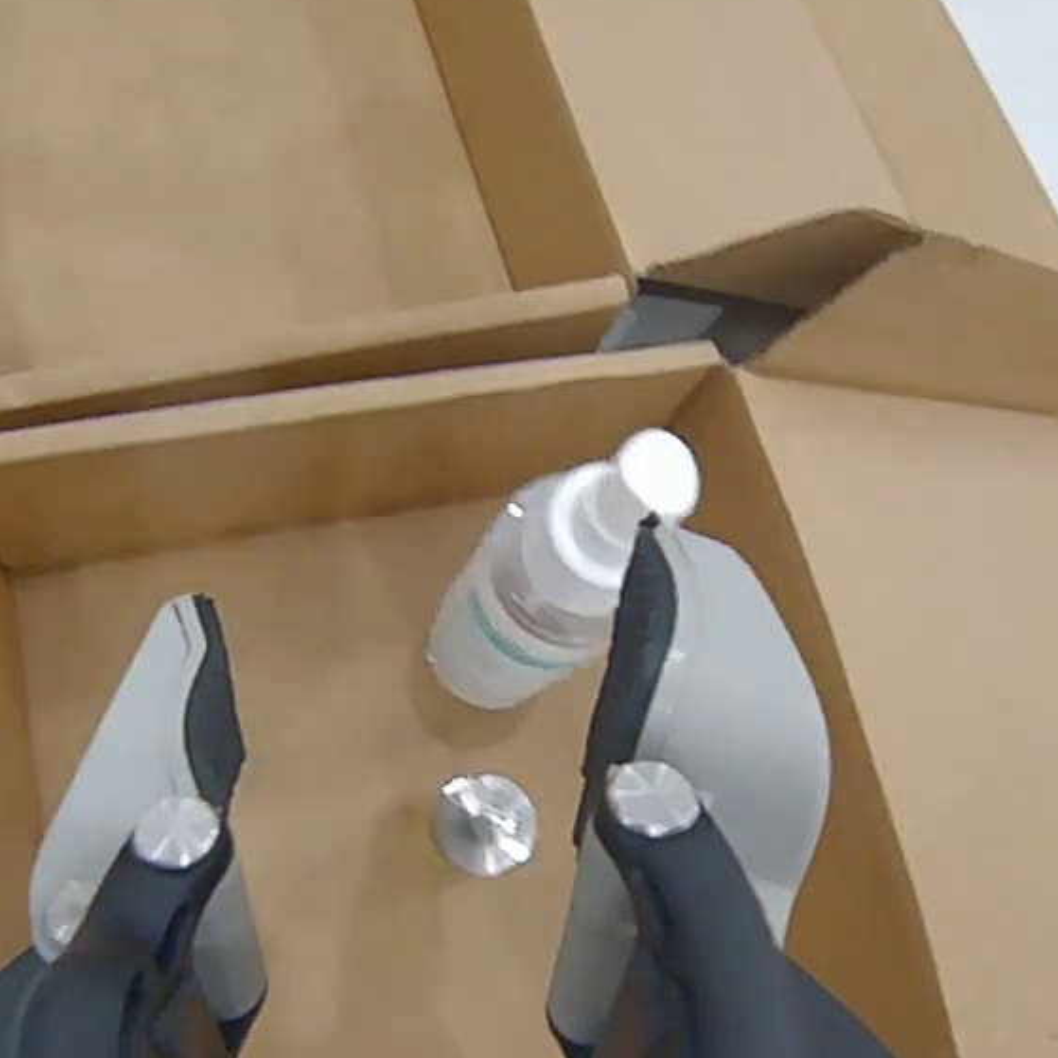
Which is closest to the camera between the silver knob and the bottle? the bottle
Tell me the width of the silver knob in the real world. 26 millimetres
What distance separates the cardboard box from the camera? 254 millimetres
